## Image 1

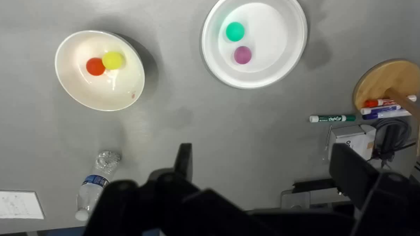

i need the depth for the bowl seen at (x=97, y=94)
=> roughly 58.6 cm
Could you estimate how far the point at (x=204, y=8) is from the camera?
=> roughly 53.7 cm
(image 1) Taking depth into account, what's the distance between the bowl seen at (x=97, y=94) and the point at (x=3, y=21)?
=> roughly 23.1 cm
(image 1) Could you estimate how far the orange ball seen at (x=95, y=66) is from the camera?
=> roughly 55.1 cm
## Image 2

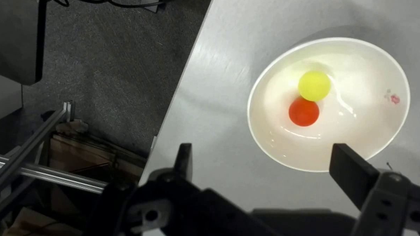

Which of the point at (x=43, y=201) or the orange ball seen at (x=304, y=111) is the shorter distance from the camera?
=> the orange ball seen at (x=304, y=111)
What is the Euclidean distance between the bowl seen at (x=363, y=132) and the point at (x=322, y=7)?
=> roughly 16.6 cm
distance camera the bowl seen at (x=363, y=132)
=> roughly 33.0 cm
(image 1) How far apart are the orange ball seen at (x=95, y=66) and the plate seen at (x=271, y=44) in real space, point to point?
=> roughly 38.5 cm
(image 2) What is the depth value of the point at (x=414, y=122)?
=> roughly 36.7 cm
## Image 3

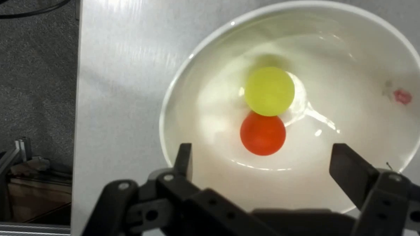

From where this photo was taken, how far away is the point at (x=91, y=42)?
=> roughly 22.2 cm
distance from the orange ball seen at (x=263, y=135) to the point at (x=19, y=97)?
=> roughly 123.0 cm
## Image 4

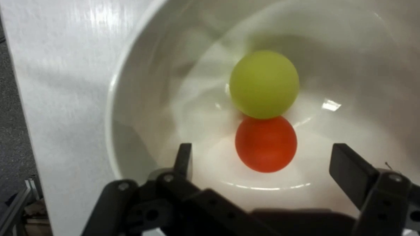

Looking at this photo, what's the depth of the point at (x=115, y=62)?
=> roughly 17.2 cm
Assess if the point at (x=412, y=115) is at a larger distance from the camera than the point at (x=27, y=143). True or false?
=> false
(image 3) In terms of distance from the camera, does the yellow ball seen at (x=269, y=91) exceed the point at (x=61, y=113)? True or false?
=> false
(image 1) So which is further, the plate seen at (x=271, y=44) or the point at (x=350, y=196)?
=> the plate seen at (x=271, y=44)
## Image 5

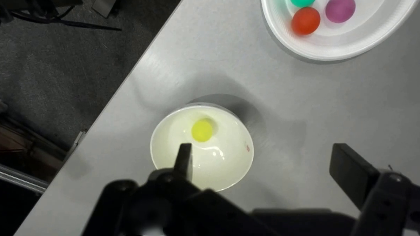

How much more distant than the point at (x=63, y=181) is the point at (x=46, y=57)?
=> roughly 64.0 cm
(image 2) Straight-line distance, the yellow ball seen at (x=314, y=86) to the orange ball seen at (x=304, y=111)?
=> roughly 4.0 cm
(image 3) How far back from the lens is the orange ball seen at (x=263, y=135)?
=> roughly 21.3 cm
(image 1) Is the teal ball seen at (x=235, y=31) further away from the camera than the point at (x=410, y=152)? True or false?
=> false
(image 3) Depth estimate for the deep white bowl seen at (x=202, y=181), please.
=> roughly 21.0 cm
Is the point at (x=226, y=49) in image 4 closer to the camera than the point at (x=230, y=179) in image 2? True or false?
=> true
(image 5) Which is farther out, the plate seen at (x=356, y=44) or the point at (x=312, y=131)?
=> the point at (x=312, y=131)
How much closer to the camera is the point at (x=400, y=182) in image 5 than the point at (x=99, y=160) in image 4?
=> 10.1 cm
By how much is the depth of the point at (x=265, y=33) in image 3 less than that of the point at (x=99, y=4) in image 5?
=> 88.2 cm
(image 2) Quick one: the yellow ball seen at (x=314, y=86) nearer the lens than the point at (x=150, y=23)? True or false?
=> true
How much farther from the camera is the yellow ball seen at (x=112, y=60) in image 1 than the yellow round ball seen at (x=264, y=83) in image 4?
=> 40.9 cm
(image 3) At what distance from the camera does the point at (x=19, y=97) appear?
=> roughly 109.4 cm
